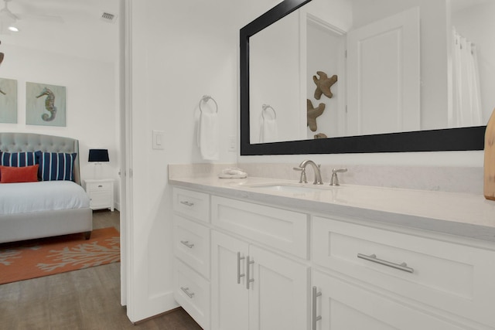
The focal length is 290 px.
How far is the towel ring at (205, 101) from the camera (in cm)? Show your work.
Opposite edges: (198, 105), (217, 105)
Actual size ≈ 13.8 cm
Apparent size = 217 - 198 = 19 px
Depth = focal length × actual size / apparent size = 290 × 13.8 / 19 = 210.6 cm
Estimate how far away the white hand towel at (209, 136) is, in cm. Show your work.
Opposite edges: (209, 112), (209, 160)
Actual size ≈ 33.1 cm
Apparent size = 160 - 112 = 48 px
Depth = focal length × actual size / apparent size = 290 × 33.1 / 48 = 200.0 cm
